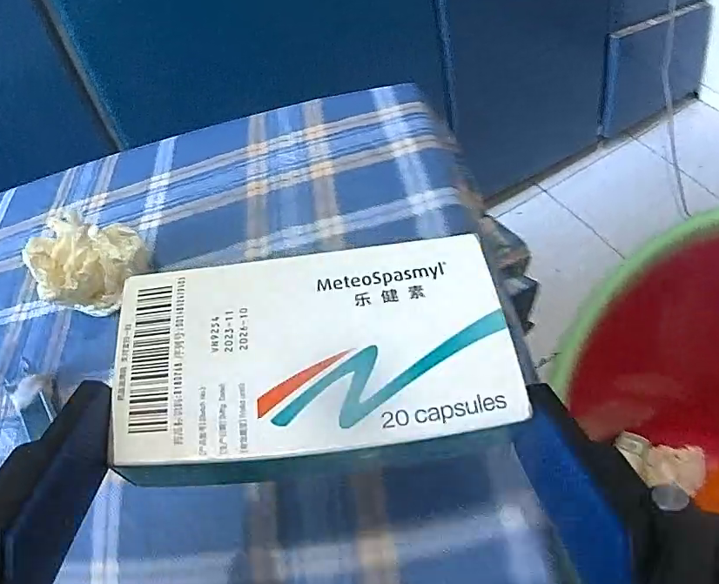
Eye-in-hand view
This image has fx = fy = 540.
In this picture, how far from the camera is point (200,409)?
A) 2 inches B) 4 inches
B
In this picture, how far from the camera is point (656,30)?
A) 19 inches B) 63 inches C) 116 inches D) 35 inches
D
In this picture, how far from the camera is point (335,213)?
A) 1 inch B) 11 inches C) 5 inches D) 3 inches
B
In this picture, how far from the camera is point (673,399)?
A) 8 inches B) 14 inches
B
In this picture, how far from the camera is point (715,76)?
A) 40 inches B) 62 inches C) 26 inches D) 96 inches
A
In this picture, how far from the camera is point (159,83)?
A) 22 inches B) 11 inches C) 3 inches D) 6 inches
A
